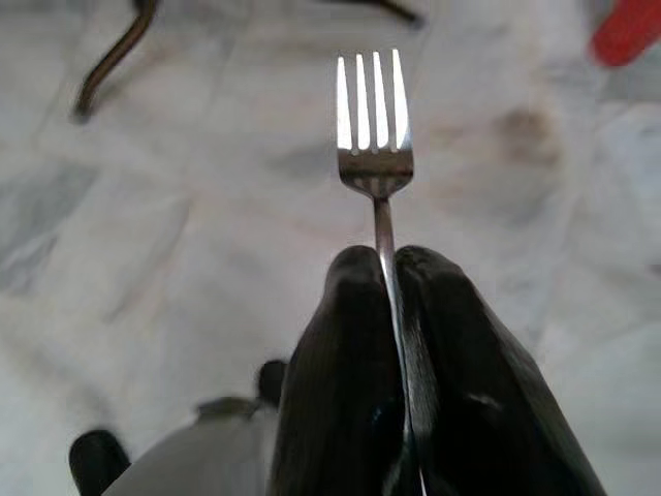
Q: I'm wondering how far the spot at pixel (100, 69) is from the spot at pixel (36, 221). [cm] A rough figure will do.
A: Approximately 27 cm
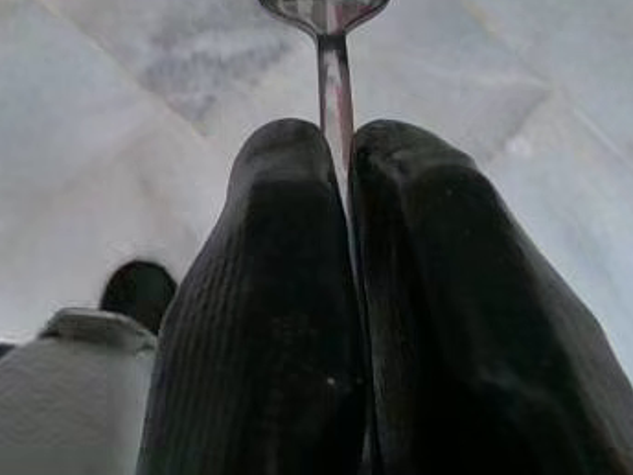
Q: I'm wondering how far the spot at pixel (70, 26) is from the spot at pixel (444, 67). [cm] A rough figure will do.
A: Approximately 33 cm
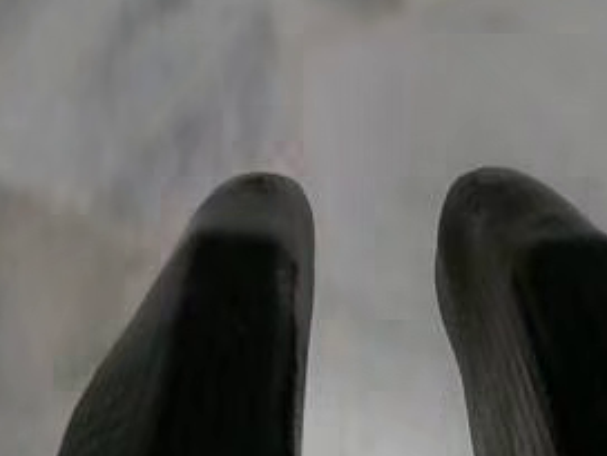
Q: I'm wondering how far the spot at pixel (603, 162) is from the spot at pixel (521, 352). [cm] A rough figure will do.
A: Approximately 61 cm
